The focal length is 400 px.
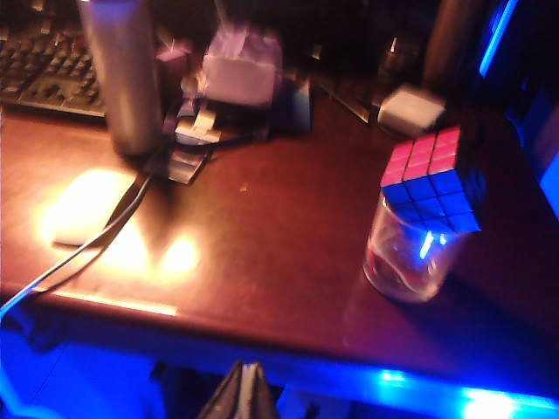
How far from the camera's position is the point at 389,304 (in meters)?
0.361

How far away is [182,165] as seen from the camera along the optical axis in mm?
485

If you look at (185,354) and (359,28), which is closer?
(185,354)

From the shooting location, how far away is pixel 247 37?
1.879 feet

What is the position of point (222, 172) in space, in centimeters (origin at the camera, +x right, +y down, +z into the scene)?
(-8.0, -4.7, 48.7)

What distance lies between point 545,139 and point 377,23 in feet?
1.181

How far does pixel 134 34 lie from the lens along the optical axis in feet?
1.339

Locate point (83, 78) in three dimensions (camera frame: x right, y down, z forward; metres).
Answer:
(-0.292, -0.190, 0.571)

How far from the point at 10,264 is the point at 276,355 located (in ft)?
0.827

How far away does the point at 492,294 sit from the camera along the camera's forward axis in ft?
1.243

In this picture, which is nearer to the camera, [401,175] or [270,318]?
[401,175]

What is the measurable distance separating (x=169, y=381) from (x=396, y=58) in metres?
0.914

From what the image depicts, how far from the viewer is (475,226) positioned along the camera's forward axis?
29.5cm

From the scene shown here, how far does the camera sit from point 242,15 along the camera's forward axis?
81.2 cm

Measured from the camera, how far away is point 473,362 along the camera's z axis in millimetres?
324

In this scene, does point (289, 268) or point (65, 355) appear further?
point (65, 355)

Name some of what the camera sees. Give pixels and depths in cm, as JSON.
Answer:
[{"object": "cup", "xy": [406, 261], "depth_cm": 33.5}, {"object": "cube", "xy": [435, 180], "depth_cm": 28.6}]

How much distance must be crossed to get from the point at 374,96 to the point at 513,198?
0.285m
